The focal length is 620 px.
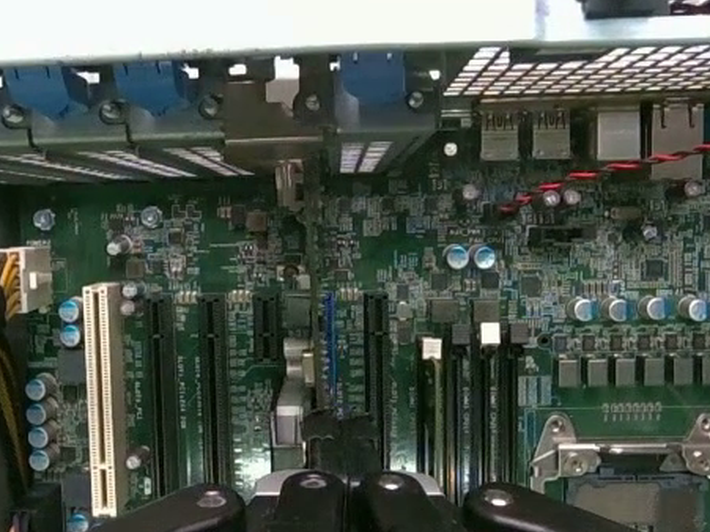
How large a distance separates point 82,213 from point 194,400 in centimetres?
8.4

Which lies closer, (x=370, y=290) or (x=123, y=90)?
(x=123, y=90)

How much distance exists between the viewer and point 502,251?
9.22 inches

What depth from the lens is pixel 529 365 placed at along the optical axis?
0.778ft

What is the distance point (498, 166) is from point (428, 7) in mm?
154

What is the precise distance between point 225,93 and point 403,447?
0.530 feet

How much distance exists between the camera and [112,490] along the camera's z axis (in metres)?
0.224

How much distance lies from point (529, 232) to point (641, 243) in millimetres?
43

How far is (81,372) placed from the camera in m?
0.229

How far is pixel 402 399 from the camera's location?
23.7cm

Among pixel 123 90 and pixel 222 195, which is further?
pixel 222 195

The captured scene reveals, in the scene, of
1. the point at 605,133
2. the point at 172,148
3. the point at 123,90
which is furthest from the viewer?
the point at 605,133

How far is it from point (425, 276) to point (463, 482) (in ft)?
0.260

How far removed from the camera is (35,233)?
0.756 feet

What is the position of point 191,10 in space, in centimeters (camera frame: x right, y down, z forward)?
(-2.2, -3.4, 8.1)

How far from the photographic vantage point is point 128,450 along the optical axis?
0.232 metres

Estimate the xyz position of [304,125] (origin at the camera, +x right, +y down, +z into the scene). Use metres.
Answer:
(-0.010, -0.028, 0.122)

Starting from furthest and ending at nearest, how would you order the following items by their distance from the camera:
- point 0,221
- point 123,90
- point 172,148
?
point 0,221, point 172,148, point 123,90

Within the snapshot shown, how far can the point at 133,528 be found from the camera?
91mm

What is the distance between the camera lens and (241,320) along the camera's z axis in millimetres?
234

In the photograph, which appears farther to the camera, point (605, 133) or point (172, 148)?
point (605, 133)

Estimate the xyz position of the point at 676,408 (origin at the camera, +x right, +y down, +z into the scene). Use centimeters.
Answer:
(12.0, 5.3, 23.9)

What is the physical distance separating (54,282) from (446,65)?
0.175 meters
